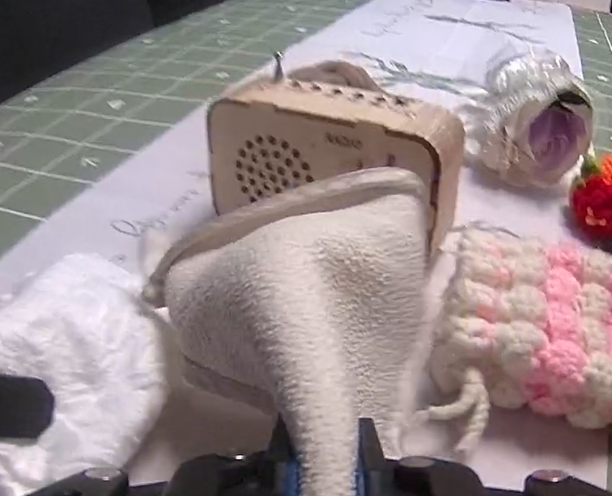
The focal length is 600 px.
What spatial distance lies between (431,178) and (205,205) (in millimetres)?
141

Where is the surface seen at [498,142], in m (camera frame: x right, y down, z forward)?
(0.113, -0.064, 0.348)

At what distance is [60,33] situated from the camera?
57.9 cm

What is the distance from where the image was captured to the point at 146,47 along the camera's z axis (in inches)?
24.46

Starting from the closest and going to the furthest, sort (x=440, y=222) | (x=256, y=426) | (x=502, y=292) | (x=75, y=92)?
1. (x=256, y=426)
2. (x=502, y=292)
3. (x=440, y=222)
4. (x=75, y=92)

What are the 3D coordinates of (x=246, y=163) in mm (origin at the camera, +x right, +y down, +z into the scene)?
(-28, -40, 286)

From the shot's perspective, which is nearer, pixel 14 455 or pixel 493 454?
pixel 14 455

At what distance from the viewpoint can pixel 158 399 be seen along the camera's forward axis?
18.8cm

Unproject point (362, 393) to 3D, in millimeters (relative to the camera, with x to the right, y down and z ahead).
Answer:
(13, 33, 137)

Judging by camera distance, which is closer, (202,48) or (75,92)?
(75,92)

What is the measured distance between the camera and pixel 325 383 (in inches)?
4.99

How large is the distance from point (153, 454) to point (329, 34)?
57.1 cm

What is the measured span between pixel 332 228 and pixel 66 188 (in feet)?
0.831

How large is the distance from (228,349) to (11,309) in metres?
0.082

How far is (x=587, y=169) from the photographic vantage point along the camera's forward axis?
1.026 feet

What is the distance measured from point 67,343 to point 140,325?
2.6 centimetres

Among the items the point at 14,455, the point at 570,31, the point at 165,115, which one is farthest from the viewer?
the point at 570,31

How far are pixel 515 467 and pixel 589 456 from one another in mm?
29

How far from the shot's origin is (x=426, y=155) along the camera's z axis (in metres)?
0.239

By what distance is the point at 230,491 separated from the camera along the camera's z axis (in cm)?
8.8

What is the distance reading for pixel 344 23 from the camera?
2.322ft

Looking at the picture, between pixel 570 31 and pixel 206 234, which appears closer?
pixel 206 234

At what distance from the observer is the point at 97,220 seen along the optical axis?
0.325 m
